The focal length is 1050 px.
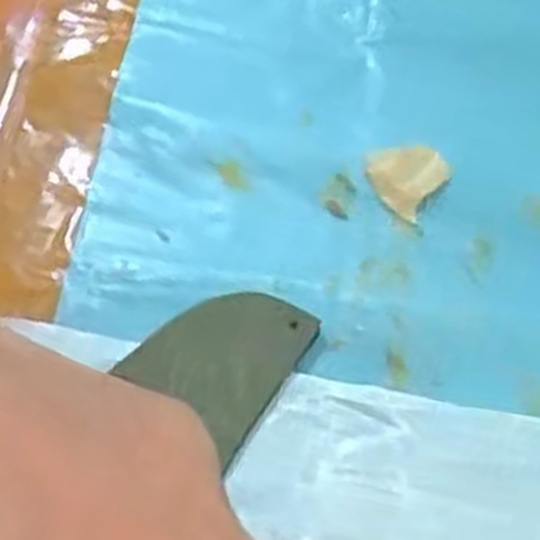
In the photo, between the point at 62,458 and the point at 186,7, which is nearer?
the point at 62,458

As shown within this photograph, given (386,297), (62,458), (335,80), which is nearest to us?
(62,458)

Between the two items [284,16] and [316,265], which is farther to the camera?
[284,16]

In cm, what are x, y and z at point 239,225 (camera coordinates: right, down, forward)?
(-0.7, -1.1, 26.1)

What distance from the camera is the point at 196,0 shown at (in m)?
0.30

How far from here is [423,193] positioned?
0.853 ft

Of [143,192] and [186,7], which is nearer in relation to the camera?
[143,192]

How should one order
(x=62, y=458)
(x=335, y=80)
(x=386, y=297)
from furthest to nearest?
(x=335, y=80), (x=386, y=297), (x=62, y=458)

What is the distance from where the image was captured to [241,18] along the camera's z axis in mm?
301

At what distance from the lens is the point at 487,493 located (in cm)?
22.2

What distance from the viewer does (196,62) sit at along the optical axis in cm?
29.6

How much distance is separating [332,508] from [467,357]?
48 millimetres

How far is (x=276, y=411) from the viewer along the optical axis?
234 millimetres

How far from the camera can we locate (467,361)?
0.783 ft

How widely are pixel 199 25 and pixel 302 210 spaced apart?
0.235 ft

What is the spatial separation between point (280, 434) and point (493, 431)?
0.05 meters

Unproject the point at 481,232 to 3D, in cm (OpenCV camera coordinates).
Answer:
(5.3, -0.9, 26.0)

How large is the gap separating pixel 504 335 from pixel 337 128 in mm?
73

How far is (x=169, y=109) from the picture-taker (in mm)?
284

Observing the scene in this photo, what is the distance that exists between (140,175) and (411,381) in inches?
3.46

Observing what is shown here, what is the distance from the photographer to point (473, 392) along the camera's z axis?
0.23m

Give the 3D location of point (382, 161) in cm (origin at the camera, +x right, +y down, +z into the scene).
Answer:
(2.8, -2.7, 26.4)

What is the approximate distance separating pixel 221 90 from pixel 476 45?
0.242 ft
